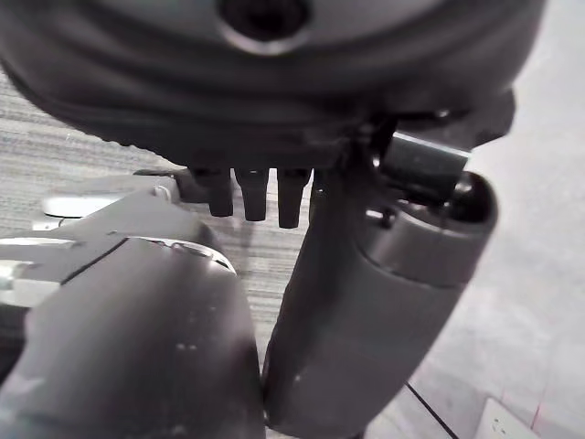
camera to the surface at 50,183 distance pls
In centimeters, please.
52.4 centimeters
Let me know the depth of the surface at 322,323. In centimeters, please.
6.0 centimeters
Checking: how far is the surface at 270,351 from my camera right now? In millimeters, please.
83 millimeters
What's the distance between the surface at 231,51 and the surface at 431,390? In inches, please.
27.7 inches
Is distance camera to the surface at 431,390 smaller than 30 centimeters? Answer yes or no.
No
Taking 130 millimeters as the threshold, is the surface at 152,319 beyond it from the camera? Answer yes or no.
No
